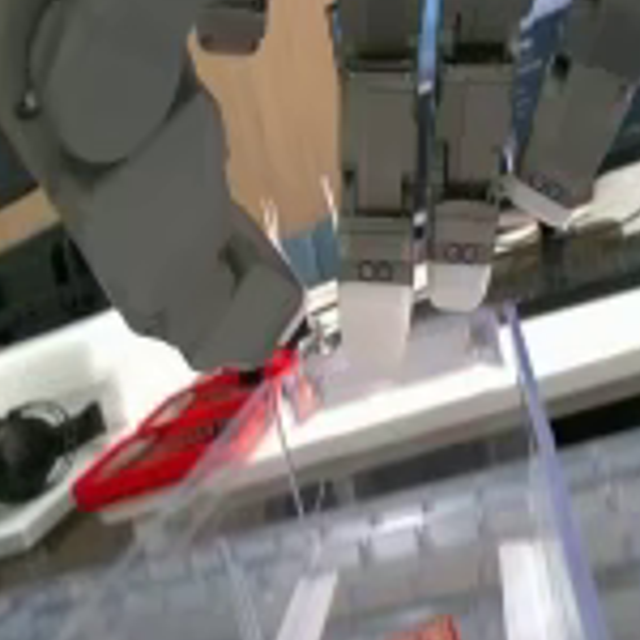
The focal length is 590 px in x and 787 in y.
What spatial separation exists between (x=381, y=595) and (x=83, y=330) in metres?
0.862

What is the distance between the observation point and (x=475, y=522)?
0.766 feet

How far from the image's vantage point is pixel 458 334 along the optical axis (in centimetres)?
22.8

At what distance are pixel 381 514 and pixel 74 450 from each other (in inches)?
29.40

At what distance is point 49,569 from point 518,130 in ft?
2.532

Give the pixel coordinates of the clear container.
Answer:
(561, 514)

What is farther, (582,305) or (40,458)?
(40,458)

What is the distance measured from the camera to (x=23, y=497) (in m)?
0.762

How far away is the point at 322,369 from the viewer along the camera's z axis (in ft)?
0.798

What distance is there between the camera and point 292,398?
9.71 inches

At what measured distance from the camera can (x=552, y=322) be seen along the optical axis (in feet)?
2.084

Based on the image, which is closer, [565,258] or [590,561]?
[590,561]

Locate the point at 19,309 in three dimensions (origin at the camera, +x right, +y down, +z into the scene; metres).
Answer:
(-0.554, -0.015, 1.090)

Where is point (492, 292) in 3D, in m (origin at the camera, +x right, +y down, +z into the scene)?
(0.228, -0.028, 0.763)

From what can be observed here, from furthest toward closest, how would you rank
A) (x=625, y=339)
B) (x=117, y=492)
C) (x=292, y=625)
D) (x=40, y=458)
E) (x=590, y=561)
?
1. (x=40, y=458)
2. (x=117, y=492)
3. (x=625, y=339)
4. (x=292, y=625)
5. (x=590, y=561)

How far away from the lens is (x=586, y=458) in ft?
0.803

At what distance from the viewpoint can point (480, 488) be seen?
0.246 m

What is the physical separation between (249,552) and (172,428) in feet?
1.737
